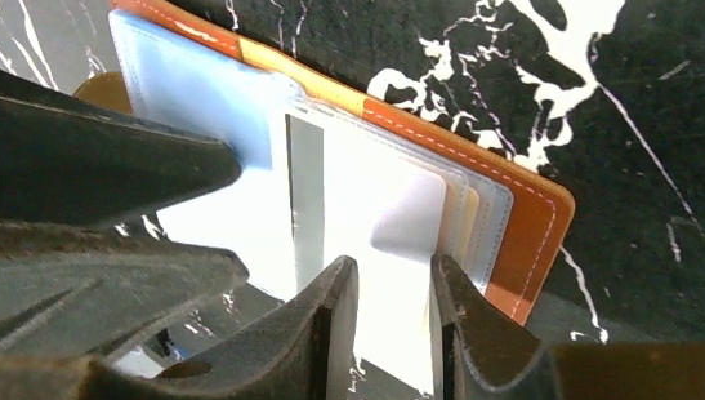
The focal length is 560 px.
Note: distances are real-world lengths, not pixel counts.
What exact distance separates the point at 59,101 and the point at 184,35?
40 mm

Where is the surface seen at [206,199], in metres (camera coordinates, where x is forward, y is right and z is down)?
(0.220, -0.054, 0.000)

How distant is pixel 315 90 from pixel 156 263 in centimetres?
6.0

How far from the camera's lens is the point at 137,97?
20.2 cm

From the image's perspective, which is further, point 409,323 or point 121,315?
point 409,323

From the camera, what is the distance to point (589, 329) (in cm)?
13.9

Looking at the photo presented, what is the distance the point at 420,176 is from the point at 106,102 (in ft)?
0.450

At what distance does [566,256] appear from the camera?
0.428ft

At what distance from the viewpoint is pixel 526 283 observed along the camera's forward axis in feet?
0.468

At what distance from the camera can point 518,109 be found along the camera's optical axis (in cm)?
11.6

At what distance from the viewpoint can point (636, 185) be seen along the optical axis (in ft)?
0.354

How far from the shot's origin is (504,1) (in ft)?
0.344

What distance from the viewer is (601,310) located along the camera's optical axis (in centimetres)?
13.2

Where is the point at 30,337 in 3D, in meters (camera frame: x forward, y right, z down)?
(0.145, -0.078, 0.033)

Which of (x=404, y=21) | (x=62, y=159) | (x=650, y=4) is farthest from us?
(x=62, y=159)

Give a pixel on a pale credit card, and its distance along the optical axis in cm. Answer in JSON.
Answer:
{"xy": [382, 190], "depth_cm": 15.6}

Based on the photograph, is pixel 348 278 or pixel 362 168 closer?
pixel 348 278

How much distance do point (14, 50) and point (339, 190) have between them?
0.202 metres
